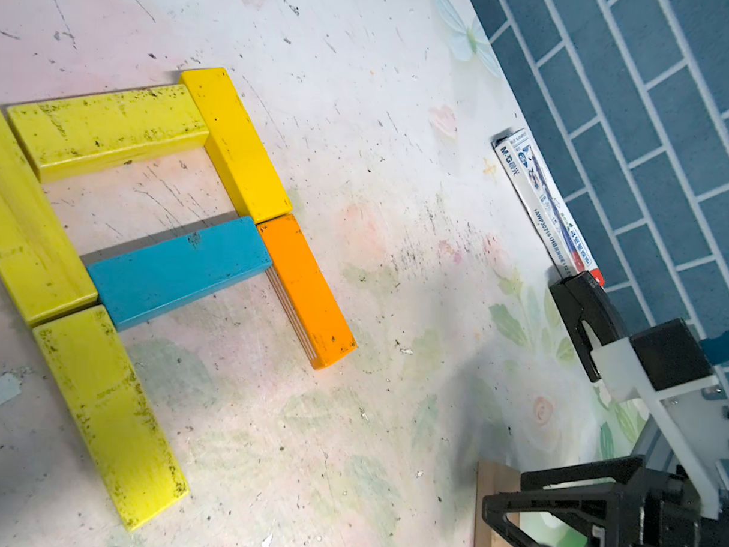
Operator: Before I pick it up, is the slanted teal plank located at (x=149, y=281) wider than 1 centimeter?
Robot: Yes
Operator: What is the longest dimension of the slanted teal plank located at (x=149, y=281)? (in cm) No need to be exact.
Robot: In real life, the slanted teal plank located at (x=149, y=281) is about 9 centimeters long.
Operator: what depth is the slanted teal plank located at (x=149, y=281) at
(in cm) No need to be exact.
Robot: The camera is separated from the slanted teal plank located at (x=149, y=281) by 19 centimeters.
